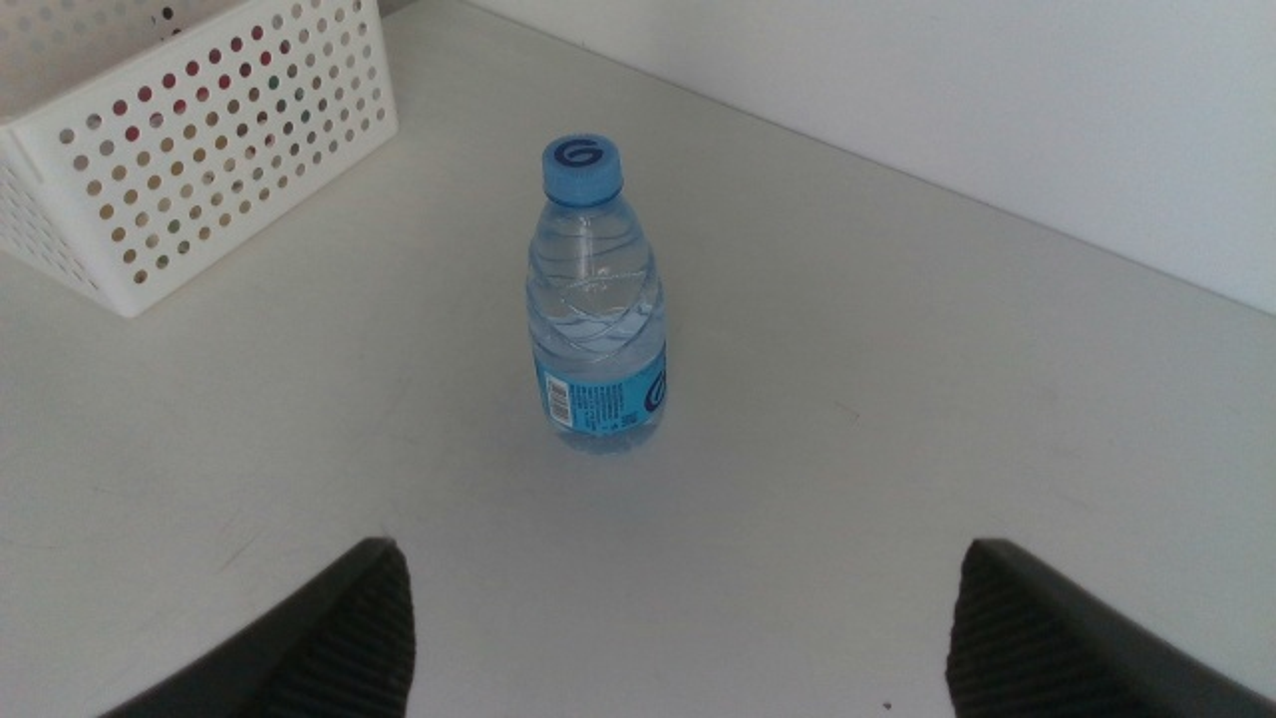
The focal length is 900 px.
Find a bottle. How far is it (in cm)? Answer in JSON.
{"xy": [595, 300], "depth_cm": 37.9}
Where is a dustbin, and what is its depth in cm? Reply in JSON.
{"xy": [200, 162], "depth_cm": 52.2}
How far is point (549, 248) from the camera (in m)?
0.38
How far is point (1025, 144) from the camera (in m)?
0.56
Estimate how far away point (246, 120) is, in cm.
54.0
